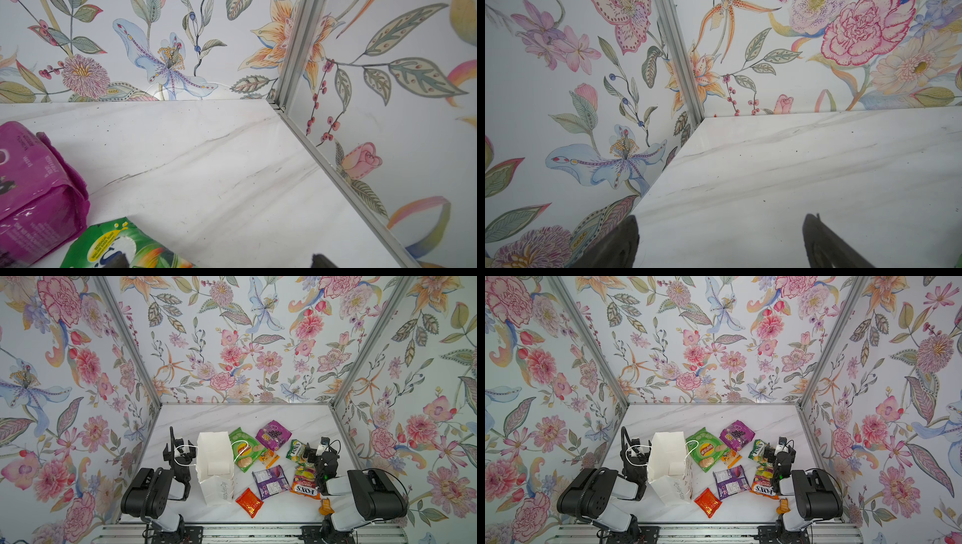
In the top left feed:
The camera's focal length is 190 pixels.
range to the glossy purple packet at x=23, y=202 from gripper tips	15.8cm
